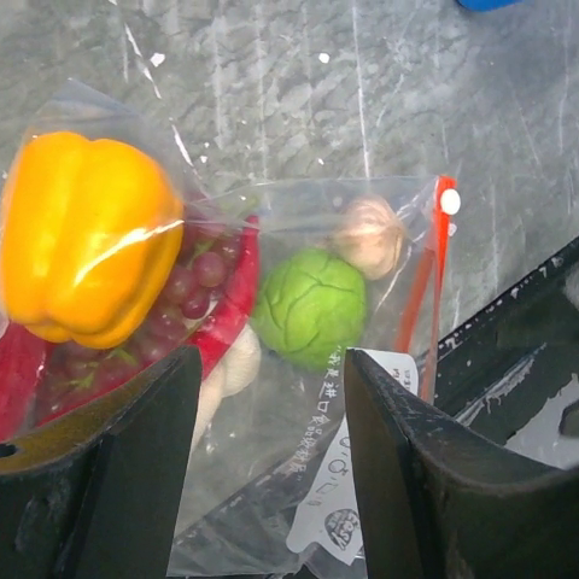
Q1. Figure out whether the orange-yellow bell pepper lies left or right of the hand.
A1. left

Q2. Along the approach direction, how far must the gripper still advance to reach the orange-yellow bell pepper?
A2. 7 cm

